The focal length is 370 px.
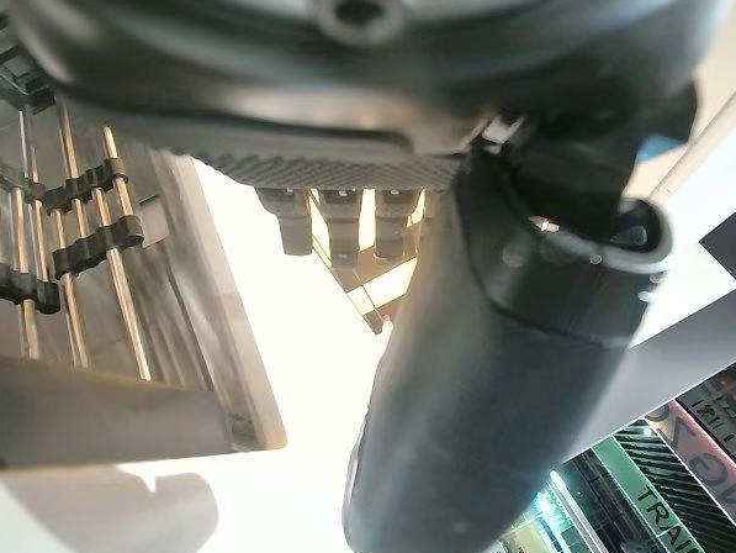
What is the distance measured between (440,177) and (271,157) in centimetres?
3.0

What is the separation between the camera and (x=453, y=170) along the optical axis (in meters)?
0.07

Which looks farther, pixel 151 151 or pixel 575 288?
pixel 151 151

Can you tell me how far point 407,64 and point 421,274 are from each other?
31mm

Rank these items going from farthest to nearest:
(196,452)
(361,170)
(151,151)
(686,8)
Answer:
(151,151), (196,452), (361,170), (686,8)

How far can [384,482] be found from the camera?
0.08 m

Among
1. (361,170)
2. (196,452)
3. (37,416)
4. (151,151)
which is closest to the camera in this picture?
(361,170)

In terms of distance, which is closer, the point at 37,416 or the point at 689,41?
the point at 689,41

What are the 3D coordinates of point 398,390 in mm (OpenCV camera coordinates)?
(6, 21, 69)

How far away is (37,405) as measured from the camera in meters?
0.10

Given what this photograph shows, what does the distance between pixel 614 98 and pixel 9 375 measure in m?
0.14

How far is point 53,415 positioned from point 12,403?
0.01 metres

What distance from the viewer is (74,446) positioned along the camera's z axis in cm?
10.0

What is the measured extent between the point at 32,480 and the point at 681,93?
0.14 m

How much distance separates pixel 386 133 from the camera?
0.06 metres

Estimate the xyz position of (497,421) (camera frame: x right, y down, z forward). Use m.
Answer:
(0.021, 0.024, 0.060)

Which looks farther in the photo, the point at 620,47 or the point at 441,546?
the point at 441,546

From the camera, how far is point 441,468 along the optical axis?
0.228ft

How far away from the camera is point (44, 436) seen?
9.4cm

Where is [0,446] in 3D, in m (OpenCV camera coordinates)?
(-0.079, 0.037, 0.083)

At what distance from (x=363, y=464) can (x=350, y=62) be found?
7.9 cm

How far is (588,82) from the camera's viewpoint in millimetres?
46

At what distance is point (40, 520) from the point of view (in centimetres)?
7.9
